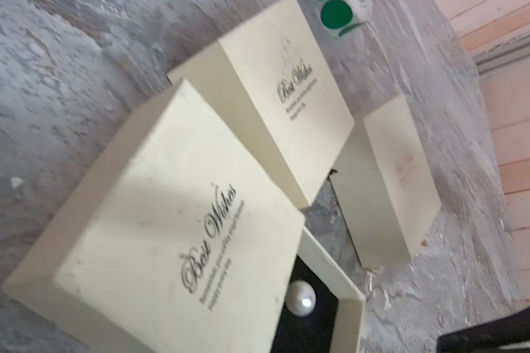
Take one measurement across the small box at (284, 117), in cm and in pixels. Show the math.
Real size ≈ 7.8 cm
Opposite edges: (229, 33), (325, 178)
Apparent size = √((325 − 229)² + (178 − 33)²) = 174 px
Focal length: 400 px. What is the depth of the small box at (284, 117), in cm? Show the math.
Depth = focal length × real size ÷ apparent size = 400 × 7.8 ÷ 174 = 17.9 cm
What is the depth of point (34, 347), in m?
0.120
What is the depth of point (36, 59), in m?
0.141
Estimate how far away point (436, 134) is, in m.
0.472
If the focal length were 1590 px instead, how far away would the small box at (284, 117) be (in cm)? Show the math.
Depth = focal length × real size ÷ apparent size = 1590 × 7.8 ÷ 174 = 71.3 cm
